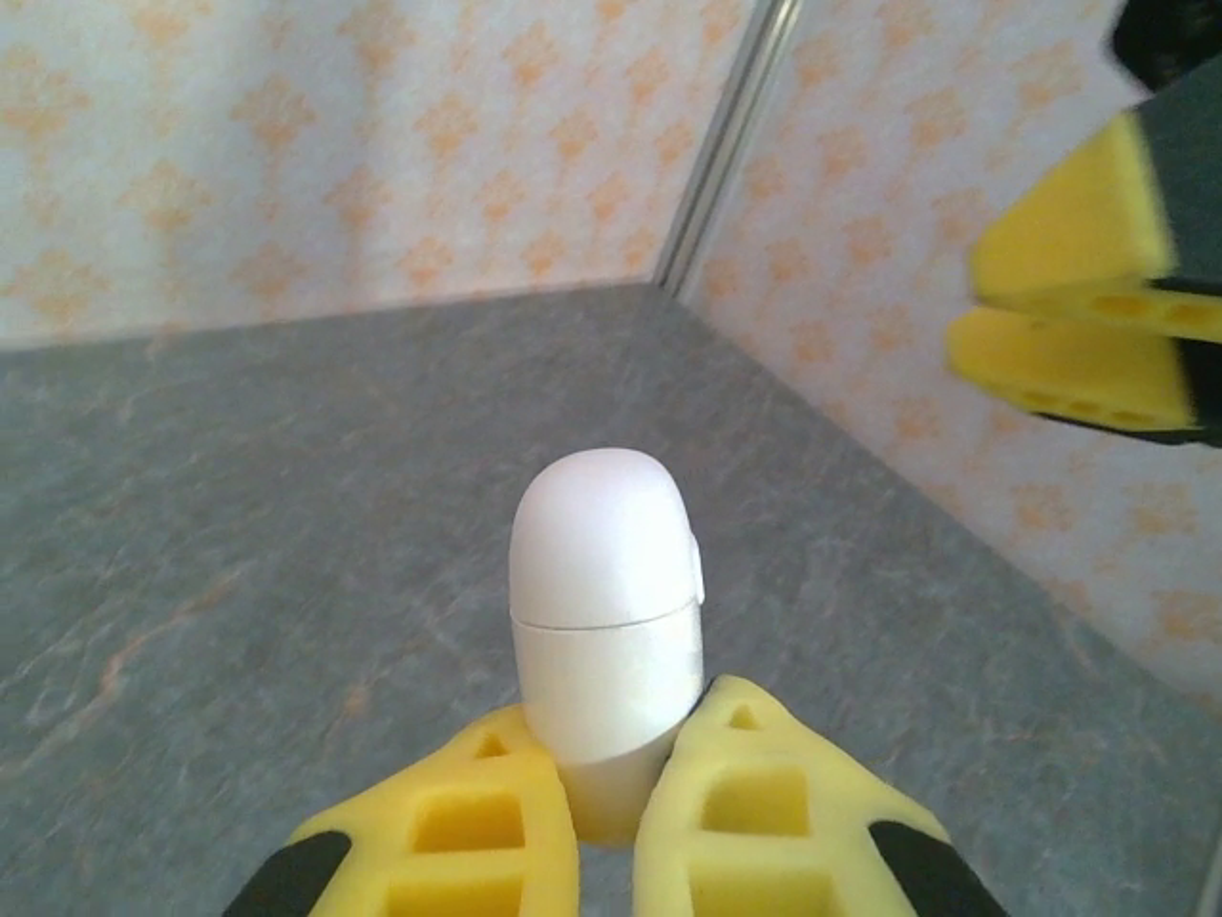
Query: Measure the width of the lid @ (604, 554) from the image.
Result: About 0.020 m across.
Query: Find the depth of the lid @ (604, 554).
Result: Maybe 0.076 m.
